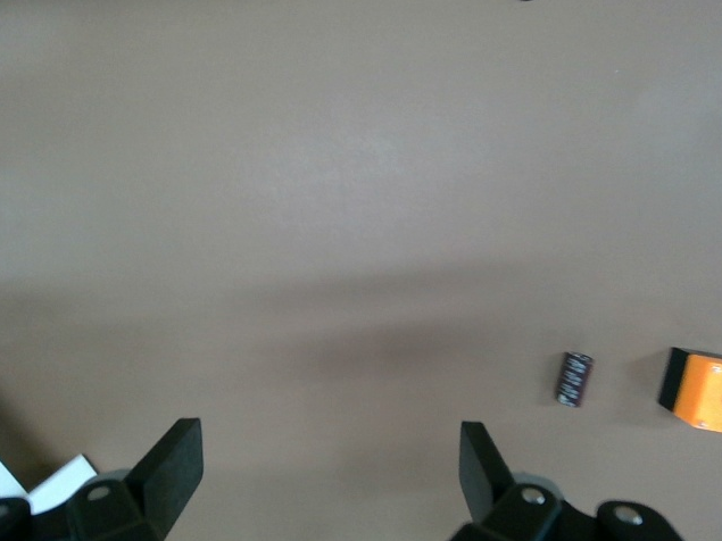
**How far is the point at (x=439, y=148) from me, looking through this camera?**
518 mm

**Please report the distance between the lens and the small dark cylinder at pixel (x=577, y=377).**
525 mm

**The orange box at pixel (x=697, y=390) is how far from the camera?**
493 mm

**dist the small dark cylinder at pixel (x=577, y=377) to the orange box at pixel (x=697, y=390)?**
127 mm

